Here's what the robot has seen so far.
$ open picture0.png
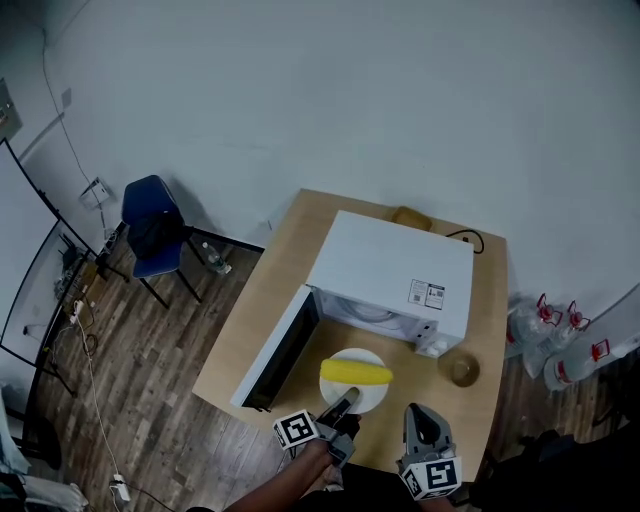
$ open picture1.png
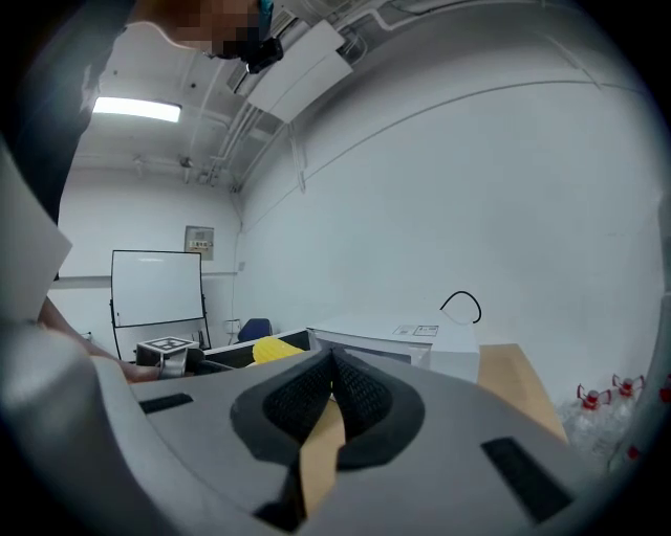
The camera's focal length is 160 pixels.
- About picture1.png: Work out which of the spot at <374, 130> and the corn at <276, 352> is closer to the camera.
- The corn at <276, 352>
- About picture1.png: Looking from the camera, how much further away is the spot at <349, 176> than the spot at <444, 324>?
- 64.8 cm
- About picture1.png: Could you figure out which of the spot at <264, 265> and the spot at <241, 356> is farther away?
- The spot at <264, 265>
